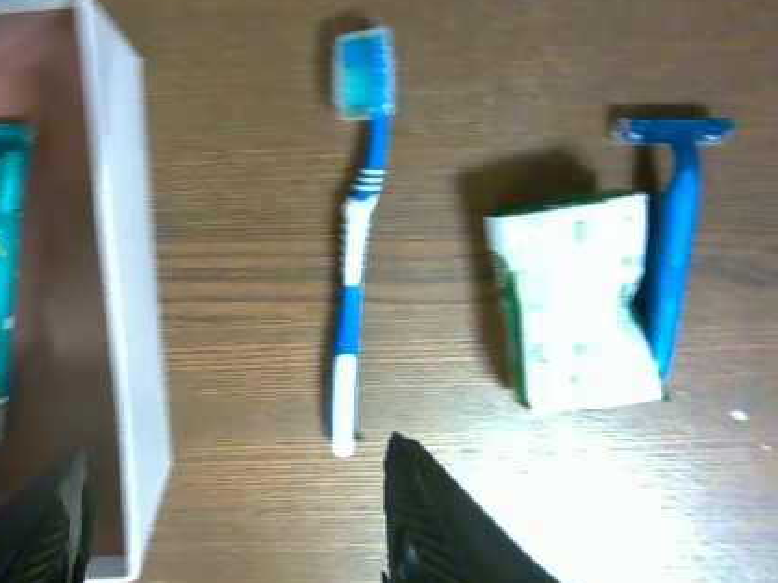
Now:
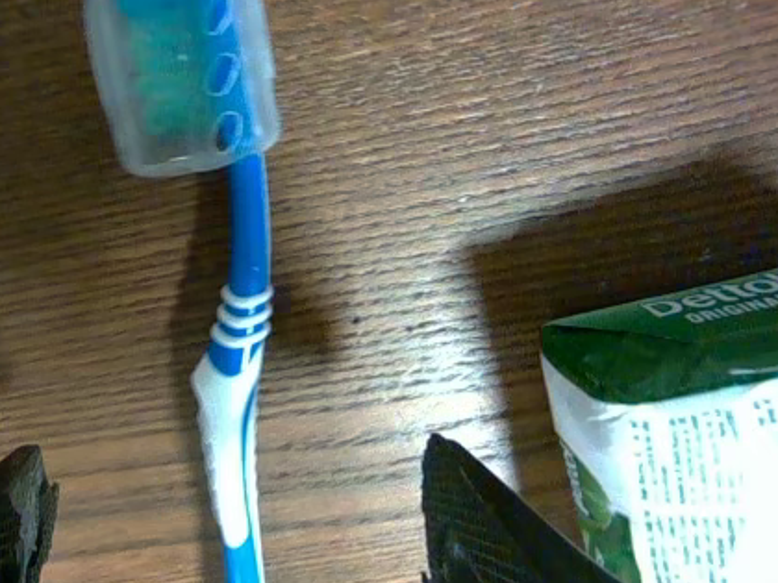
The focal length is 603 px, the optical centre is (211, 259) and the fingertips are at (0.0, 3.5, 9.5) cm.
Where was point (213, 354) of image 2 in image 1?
[353, 192]
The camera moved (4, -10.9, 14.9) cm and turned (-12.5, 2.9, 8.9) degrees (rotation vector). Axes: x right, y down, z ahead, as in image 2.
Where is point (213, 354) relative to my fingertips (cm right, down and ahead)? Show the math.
In image 1: (353, 192)
Lens distortion: small
Without the rotation = (353, 192) rotated by (12.5, -2.9, -8.9) degrees = (305, 35)
Disparity in y = 35 - 354 = -319 px
Pixels from centre = 35 - 259 = -224 px
Depth = (focal length * move down - pixels from centre * move ahead) / disparity = (603 * (-10.9) - (-224) * 14.9) / (-319) = (-6572.7 - (-3337.6)) / (-319) = -3235.1 / (-319) = 10.1 cm
Right of the camera = (x - centre x) * depth / focal length = (213 - 211) * 10.1 / 603 = 0.0 cm
Down from the camera = (y - centre y) * depth / focal length = (354 - 259) * 10.1 / 603 = 1.6 cm
Offset = (right, down, depth) - fingertips = (0.0, 1.6, 10.1) - (0.0, 3.5, 9.5) = (0.0, -1.9, 0.6) cm
Between the fingers? maybe
